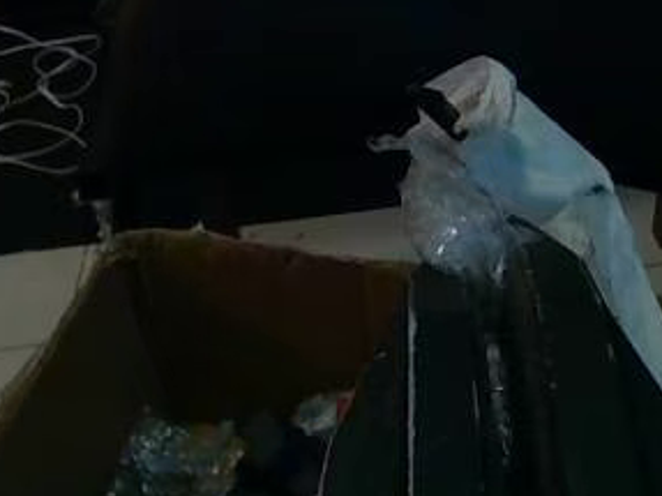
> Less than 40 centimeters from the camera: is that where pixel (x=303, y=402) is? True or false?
false
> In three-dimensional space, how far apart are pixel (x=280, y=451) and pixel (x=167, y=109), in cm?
23.1 centimeters
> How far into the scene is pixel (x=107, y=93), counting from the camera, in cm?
60.6 centimeters
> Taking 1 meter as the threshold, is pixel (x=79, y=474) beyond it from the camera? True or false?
false
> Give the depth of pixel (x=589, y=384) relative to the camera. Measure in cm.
7.7 centimeters
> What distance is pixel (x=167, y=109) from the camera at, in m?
0.600 meters
